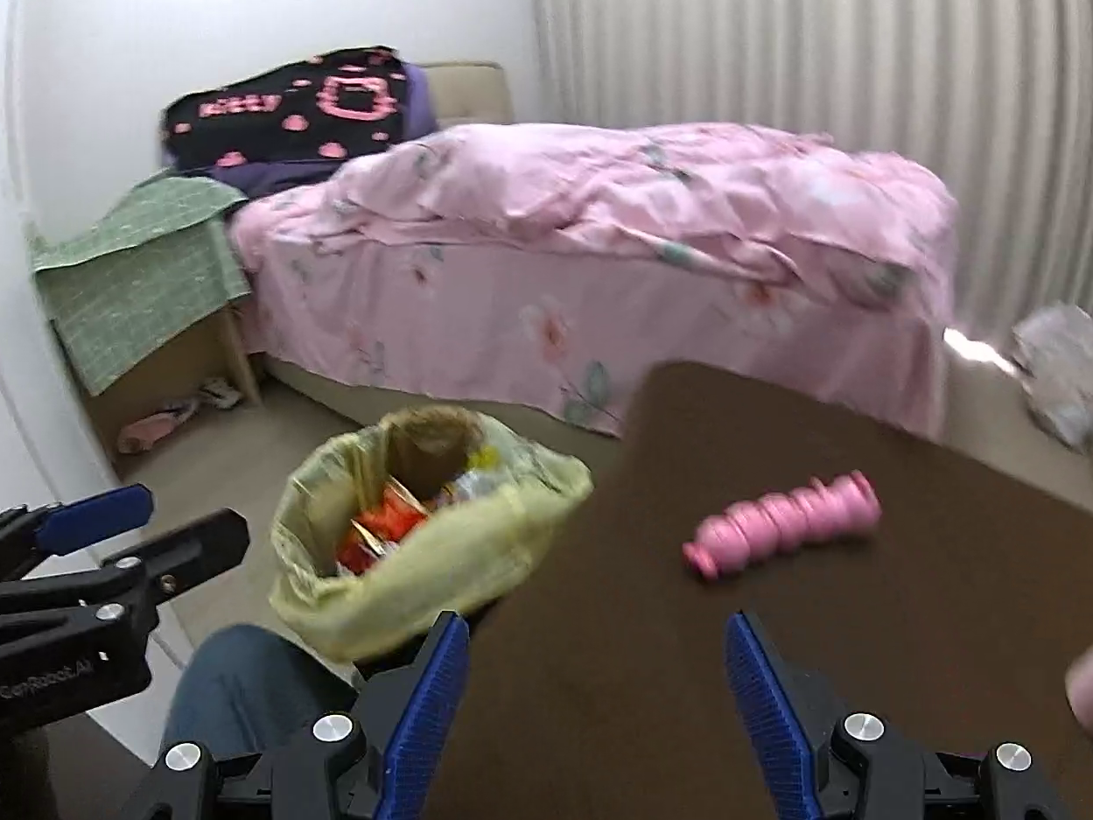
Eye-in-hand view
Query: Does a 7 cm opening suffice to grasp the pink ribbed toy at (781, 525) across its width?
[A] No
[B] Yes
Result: B
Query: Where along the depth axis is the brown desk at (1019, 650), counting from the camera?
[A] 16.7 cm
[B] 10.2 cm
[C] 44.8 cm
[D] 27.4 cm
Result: D
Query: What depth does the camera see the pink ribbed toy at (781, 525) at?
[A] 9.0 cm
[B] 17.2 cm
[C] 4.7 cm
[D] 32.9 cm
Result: D
